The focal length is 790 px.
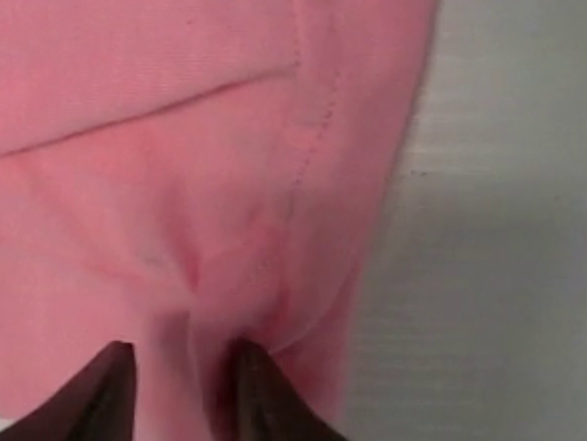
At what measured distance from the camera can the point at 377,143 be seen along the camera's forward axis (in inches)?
5.28

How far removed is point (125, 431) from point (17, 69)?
70 mm

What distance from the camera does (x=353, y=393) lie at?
0.154 m

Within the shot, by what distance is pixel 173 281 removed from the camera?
0.150 m

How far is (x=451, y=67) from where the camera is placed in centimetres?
12.8

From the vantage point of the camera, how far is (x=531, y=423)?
0.148 meters

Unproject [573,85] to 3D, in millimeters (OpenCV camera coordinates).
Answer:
(42, -20, 126)

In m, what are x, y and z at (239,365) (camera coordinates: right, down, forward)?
(-0.010, 0.027, 0.146)

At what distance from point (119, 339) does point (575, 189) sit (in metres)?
0.091

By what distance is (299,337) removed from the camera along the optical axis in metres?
0.145

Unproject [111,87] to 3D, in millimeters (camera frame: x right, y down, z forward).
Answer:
(-33, -24, 140)

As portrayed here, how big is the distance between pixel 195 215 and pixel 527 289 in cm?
6.0

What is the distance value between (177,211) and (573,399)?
80 mm

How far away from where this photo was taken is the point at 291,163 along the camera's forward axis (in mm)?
136

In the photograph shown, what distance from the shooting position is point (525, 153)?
5.15 inches

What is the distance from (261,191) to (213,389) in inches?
1.60

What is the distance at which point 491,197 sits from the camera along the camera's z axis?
134mm

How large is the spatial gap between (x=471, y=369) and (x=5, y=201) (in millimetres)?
97
